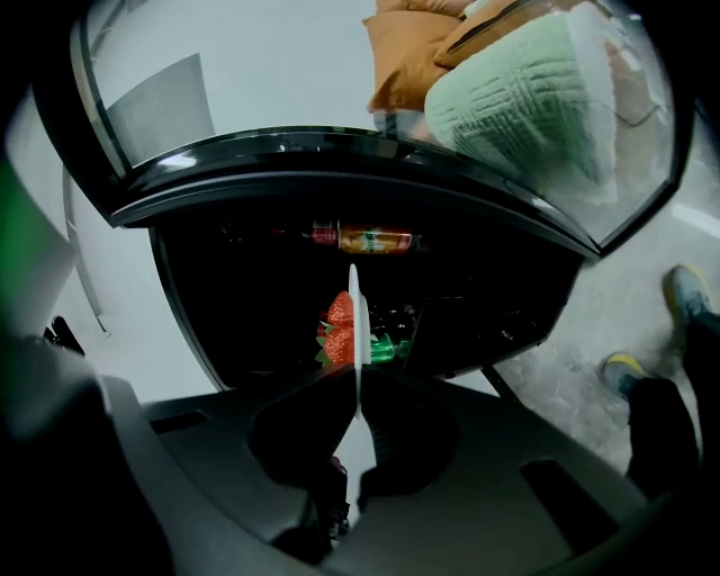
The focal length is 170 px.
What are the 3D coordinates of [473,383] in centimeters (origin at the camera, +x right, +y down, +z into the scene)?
(50.9, 44.4, 62.8)

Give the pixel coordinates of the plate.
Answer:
[359,309]

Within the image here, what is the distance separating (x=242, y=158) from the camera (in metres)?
0.084

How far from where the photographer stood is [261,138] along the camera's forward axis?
8.1cm

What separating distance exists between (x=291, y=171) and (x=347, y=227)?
139mm

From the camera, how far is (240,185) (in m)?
0.093

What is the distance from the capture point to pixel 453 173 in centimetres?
11.5

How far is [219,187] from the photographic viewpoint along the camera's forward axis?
8.9cm

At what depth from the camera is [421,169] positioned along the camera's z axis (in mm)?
109

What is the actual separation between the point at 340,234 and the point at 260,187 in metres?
0.143

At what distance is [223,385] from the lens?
245 mm

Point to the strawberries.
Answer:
(339,330)

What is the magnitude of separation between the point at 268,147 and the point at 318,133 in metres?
0.035

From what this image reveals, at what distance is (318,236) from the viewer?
292mm

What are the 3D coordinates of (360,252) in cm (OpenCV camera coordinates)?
(-0.1, -5.0, 25.5)

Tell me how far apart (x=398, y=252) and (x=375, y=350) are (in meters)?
0.194
